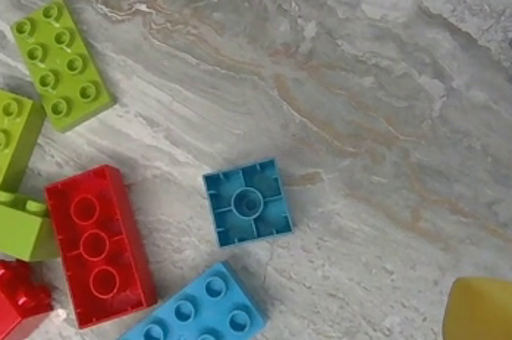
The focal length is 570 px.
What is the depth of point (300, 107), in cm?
26.6
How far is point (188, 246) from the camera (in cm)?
26.1
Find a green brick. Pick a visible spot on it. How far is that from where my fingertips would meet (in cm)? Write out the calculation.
Where the fingertips would meet: at (188, 311), depth ~ 9.3 cm
Green brick: at (71, 87), depth ~ 28.2 cm
Forward = object depth - fingertip depth = 28.2 - 9.3 = 18.9 cm
Right of the fingertips ~ -5.6 cm
Down from the fingertips ~ -3.9 cm
Total distance = sqrt(forward**2 + right**2 + down**2) = sqrt(18.9**2 + (-5.6)**2 + (-3.9)**2) = 20.1 cm
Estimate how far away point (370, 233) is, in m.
0.247
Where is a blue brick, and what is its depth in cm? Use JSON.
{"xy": [211, 317], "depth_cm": 23.4}
